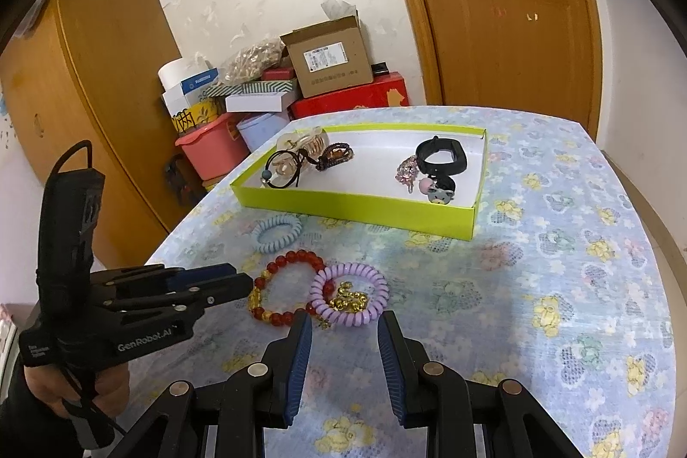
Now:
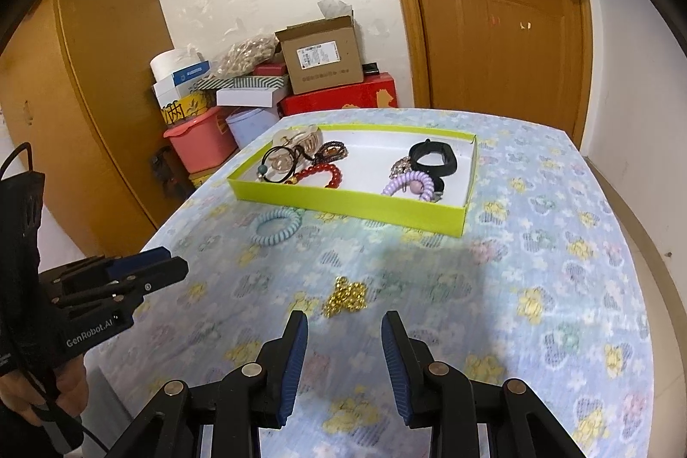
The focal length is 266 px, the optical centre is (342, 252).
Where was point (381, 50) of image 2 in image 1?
[390, 50]
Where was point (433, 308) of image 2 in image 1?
[438, 320]
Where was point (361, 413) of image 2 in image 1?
[356, 433]
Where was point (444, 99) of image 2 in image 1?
[456, 96]
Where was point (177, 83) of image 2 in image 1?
[186, 91]
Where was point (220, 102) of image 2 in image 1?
[229, 109]
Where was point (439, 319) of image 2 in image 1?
[444, 332]
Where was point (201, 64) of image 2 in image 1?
[210, 72]
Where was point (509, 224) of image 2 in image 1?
[523, 224]
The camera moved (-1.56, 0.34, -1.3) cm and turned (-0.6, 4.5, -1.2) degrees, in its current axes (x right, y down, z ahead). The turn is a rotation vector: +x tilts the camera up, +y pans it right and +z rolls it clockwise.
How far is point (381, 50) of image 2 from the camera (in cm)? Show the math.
Match in image 1: (390, 50)
Lens distortion: too large to triangulate
Depth ≈ 77.7 cm
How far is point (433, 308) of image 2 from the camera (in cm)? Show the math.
Match in image 1: (438, 320)
Lens distortion: too large to triangulate
Depth ≈ 17.4 cm
